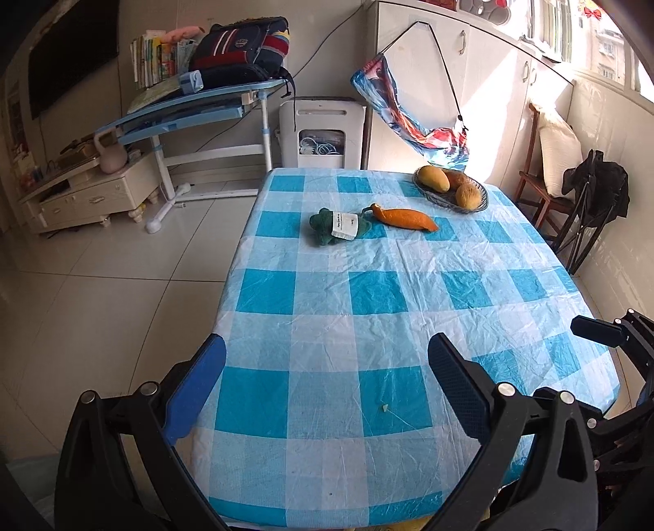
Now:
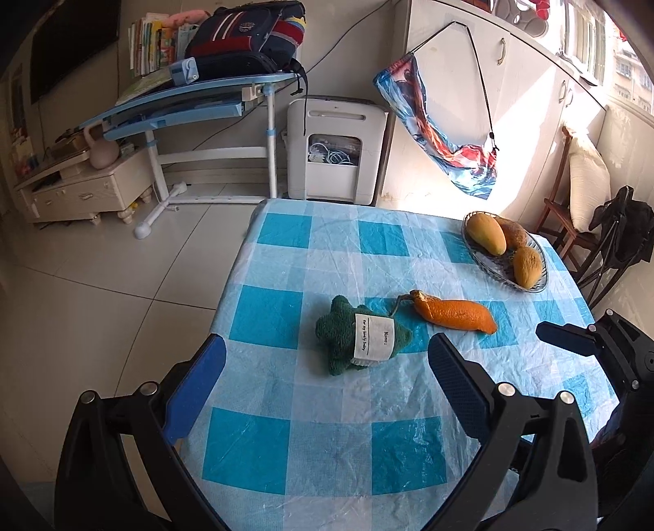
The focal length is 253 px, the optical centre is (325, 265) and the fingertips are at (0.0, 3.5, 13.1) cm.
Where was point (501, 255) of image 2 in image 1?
[446, 191]
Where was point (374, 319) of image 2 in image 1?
[345, 214]
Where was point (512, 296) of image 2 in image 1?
[455, 215]
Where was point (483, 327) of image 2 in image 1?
[426, 225]
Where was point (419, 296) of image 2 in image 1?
[375, 205]
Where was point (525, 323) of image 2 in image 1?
[466, 231]
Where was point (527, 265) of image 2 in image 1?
[465, 194]
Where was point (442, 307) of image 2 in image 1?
[392, 212]
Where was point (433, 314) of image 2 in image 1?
[385, 216]
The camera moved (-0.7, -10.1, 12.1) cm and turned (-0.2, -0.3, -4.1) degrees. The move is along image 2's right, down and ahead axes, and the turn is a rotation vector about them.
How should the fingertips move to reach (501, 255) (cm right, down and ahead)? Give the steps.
In image 1: (446, 191)
Lens distortion: too large to triangulate
Estimated depth ≈ 26.8 cm
Right of the camera ≈ 22.7 cm
Down from the camera ≈ -1.3 cm
Offset = (right, down, depth) − fingertips = (22.7, -1.3, 26.8) − (0.0, 3.5, 13.1) = (22.7, -4.8, 13.7) cm
If I closed now, would that point be between the fingertips? no
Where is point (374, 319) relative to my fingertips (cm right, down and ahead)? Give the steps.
In image 1: (345, 214)
Lens distortion: small
Corrected for the turn = (345, 214) rotated by (0.2, 0.3, 4.1) degrees = (350, 215)
Shift in y = 215 − 319 = -104 px
Pixels from centre = 215 − 265 = -50 px
Depth = (focal length × move down − pixels from centre × move ahead) ÷ shift = (253 × (-10.1) − (-50) × 12.1) ÷ (-104) = (-2555.3 − (-605)) ÷ (-104) = -1950.3 ÷ (-104) = 18.8 cm
Right of the camera ≈ 3.7 cm
Down from the camera ≈ 4.2 cm
Offset = (right, down, depth) − fingertips = (3.7, 4.2, 18.8) − (0.0, 3.5, 13.1) = (3.7, 0.7, 5.7) cm
If I closed now, would that point be between the fingertips? no
